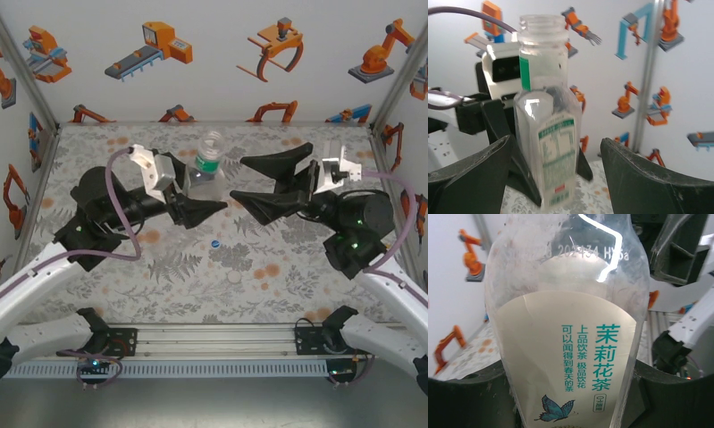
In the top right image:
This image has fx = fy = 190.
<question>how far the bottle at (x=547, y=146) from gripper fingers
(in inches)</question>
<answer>1.0 in</answer>
